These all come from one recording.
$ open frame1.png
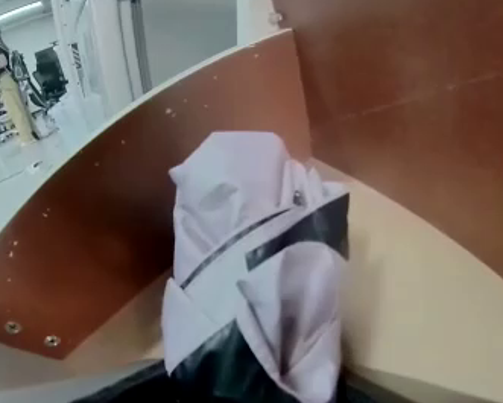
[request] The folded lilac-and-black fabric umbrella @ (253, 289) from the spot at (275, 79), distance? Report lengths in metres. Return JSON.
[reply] {"answer_m": 0.129}
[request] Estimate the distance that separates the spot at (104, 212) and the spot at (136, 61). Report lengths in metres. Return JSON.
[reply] {"answer_m": 0.242}
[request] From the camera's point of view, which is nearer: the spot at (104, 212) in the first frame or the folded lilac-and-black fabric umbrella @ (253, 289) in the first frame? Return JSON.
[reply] {"answer": "folded lilac-and-black fabric umbrella @ (253, 289) in the first frame"}
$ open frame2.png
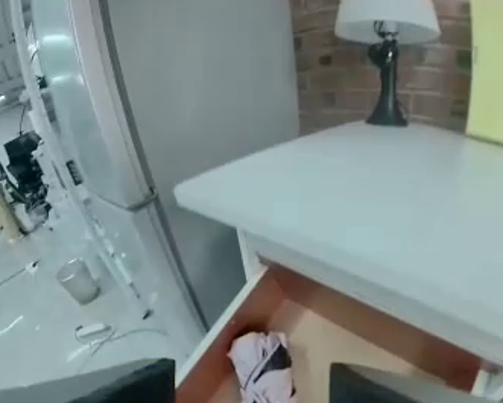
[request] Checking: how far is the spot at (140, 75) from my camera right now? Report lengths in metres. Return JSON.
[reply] {"answer_m": 0.327}
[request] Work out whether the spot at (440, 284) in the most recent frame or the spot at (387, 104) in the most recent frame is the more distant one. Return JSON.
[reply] {"answer": "spot at (387, 104) in the most recent frame"}
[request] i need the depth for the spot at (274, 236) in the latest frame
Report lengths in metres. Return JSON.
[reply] {"answer_m": 0.143}
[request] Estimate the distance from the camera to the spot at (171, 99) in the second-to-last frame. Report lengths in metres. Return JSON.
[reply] {"answer_m": 0.119}
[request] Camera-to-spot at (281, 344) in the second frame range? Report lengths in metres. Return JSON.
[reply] {"answer_m": 0.254}
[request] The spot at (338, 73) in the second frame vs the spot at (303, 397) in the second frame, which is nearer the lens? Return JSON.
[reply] {"answer": "spot at (303, 397) in the second frame"}
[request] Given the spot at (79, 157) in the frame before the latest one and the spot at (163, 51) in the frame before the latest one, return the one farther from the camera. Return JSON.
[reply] {"answer": "spot at (163, 51) in the frame before the latest one"}
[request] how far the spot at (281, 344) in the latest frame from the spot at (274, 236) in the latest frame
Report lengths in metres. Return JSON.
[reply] {"answer_m": 0.196}
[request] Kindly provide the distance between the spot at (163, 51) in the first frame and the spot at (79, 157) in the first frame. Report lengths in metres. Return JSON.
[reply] {"answer_m": 0.250}
